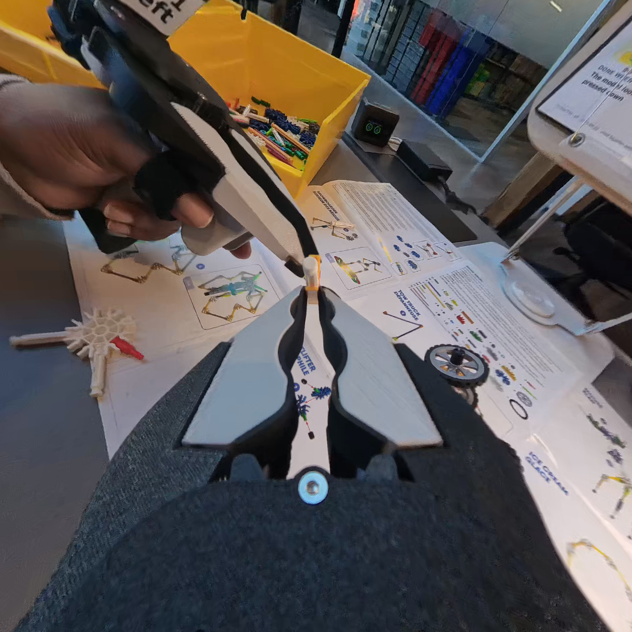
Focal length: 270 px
> The spot at (65, 209) closer than 8 centimetres to the lens? Return JSON.
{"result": false}
> Does the bench at (41, 307) or the white rod at (310, 268) sit farther from the camera? Return JSON.
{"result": "bench"}
> How much larger is the depth of the spot at (484, 1) than that of the spot at (248, 40) in centimeters? Return JSON.
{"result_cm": 269.1}
> Looking at this photo, would you say the yellow bin at (273, 68) is nearer to the camera than the spot at (592, 233)? Return JSON.
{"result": true}
> For this image, determine the depth of the spot at (548, 225). Measure in centimeters. Return JSON.
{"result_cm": 276.4}
> I'd like the distance from the camera to the spot at (503, 156). Measure in centimeters. Return JSON.
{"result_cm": 380.6}
> What distance is there between the yellow bin at (273, 68) and the bench at (41, 307) in centimeters? Return JSON.
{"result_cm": 49.6}
> Work out how far the spot at (548, 225) is from the white rod at (310, 268). Measure in centimeters. Return JSON.
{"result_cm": 369.6}
